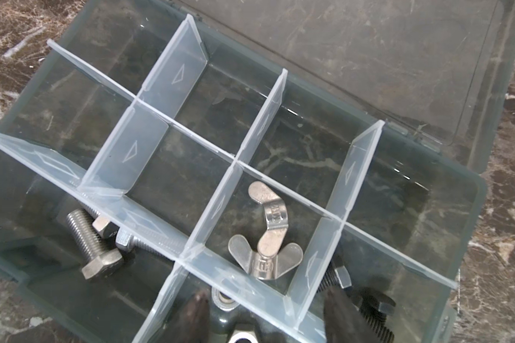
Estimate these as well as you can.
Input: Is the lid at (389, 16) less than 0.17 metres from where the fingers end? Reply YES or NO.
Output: NO
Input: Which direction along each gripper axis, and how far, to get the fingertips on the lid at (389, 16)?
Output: 0.116 metres right / 0.091 metres up / 0.203 metres forward
